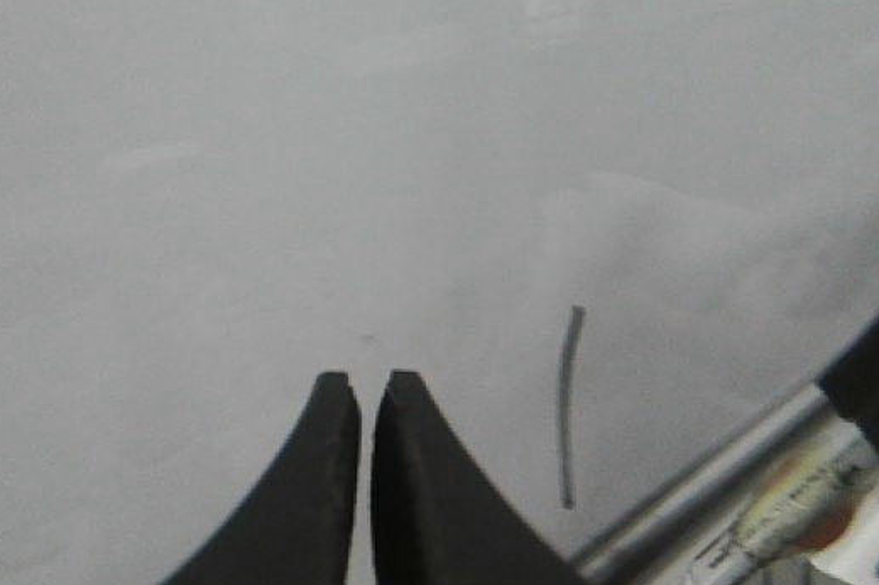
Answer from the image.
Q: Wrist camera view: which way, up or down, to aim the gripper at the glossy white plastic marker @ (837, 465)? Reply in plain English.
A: Direction: down.
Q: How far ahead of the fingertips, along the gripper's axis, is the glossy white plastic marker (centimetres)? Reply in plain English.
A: Looks like 11.5cm.
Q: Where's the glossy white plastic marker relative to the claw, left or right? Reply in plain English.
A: I'd say right.
